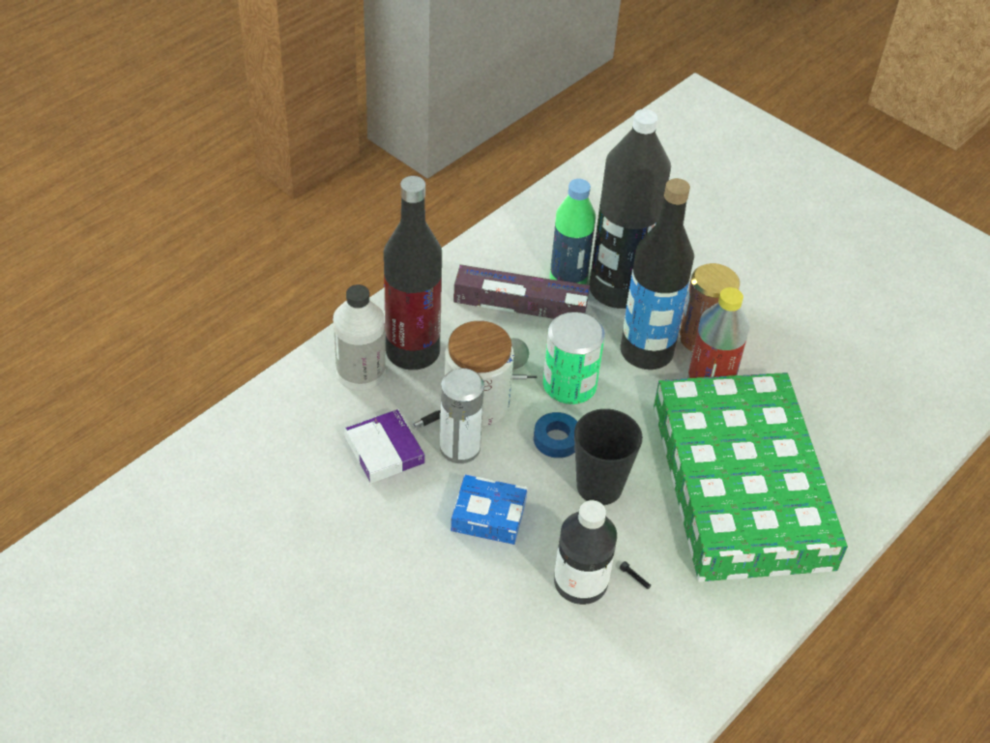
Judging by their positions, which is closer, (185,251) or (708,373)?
(708,373)

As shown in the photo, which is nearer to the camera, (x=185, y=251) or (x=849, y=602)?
(x=849, y=602)

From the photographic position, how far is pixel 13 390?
2868 millimetres

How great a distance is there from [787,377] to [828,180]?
496mm

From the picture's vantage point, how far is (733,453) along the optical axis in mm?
1745

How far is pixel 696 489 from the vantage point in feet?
5.593

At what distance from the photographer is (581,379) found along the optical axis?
5.959ft

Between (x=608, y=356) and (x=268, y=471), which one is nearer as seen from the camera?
(x=268, y=471)

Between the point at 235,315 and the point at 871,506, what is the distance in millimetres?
1678

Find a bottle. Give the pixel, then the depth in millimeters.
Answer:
(627, 208), 1841 millimeters

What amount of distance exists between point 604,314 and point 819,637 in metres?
0.938

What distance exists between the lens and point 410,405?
6.050 ft

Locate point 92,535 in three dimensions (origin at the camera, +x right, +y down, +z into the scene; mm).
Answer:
(-493, 201, 1684)

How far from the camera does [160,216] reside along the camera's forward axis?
323.8 cm

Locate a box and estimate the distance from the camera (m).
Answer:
[488, 509], 1.703 m

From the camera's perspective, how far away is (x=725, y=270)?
73.57 inches

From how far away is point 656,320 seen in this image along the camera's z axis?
183.2 cm

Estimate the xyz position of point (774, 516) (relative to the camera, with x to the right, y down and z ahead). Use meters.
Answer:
(0.342, 0.177, 1.683)

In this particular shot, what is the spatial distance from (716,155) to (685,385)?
0.556 m
